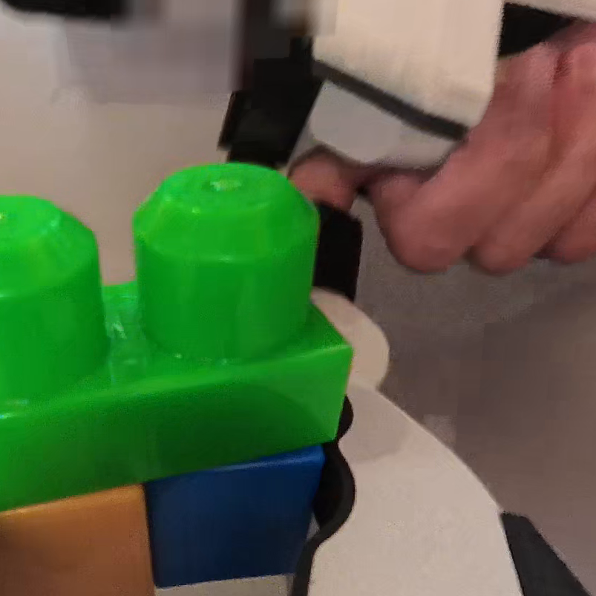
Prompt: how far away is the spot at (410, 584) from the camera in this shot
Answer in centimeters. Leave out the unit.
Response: 7.6

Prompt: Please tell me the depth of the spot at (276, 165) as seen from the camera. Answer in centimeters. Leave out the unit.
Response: 18.4

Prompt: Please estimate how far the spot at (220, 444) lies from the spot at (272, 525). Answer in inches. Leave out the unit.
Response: 1.0

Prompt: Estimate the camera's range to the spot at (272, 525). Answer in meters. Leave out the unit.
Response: 0.107

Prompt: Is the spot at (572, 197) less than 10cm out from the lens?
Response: No

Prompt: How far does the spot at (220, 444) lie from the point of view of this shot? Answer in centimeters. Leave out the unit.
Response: 9.3

